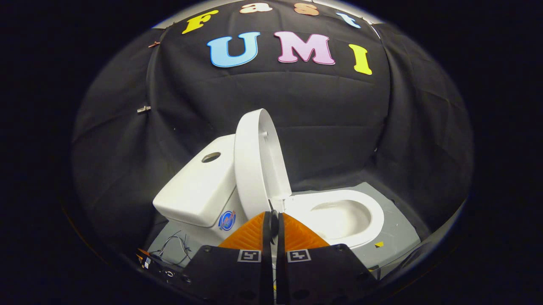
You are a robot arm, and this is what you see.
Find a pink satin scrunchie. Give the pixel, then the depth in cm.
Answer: not in this picture
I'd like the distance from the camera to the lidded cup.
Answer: not visible
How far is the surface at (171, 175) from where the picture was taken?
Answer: approximately 96.2 cm
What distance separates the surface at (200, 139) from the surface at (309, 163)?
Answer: approximately 78.6 cm
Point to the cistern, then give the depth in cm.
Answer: (199, 186), 19.1 cm
